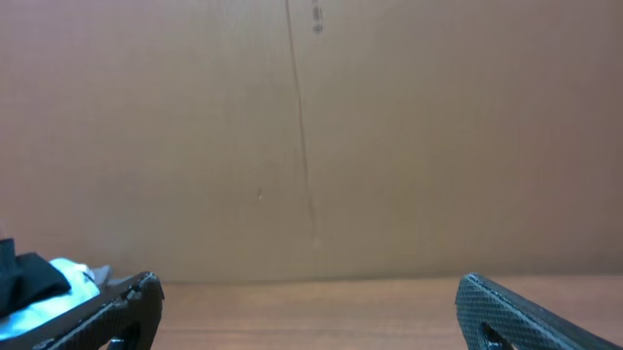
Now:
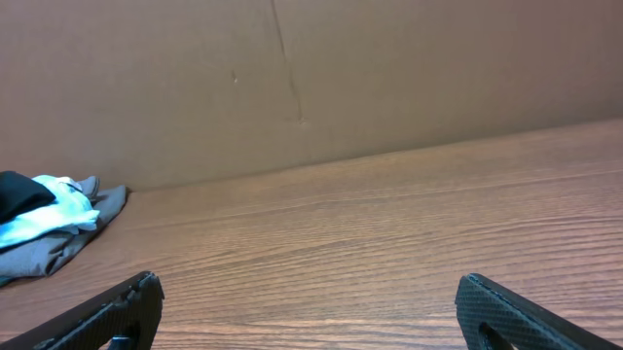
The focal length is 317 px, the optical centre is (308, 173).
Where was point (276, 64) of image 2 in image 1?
[298, 189]
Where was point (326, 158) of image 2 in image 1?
[333, 277]
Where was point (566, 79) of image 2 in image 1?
[557, 233]
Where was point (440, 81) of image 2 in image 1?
[443, 220]
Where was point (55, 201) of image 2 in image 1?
[70, 292]
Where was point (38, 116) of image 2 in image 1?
[75, 202]
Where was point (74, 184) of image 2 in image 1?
[89, 272]
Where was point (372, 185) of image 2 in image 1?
[376, 315]
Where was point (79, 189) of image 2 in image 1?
[92, 278]
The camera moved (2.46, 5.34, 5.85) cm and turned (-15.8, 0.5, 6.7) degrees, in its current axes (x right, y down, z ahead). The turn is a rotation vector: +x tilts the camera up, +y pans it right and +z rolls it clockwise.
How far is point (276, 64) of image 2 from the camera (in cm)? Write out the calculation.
In image 1: (298, 189)
Lens distortion: small
Corrected for the turn = (298, 189) rotated by (15.8, -0.5, -6.7) degrees = (292, 102)
Shift in y = 102 - 64 = 38 px
Pixels from centre = 102 - 173 = -71 px
Depth = (focal length * move down - pixels from centre * move ahead) / shift = (317 * 5.34 - (-71) * 5.85) / 38 = (1692.78 - (-415.35)) / 38 = 2108.13 / 38 = 55.5 cm
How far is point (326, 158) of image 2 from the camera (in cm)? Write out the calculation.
In image 1: (333, 277)
Lens distortion: small
Corrected for the turn = (333, 277) rotated by (15.8, -0.5, -6.7) degrees = (335, 183)
Shift in y = 183 - 158 = 25 px
Pixels from centre = 183 - 173 = 10 px
Depth = (focal length * move down - pixels from centre * move ahead) / shift = (317 * 5.34 - 10 * 5.85) / 25 = (1692.78 - 58.5) / 25 = 1634.28 / 25 = 65.4 cm
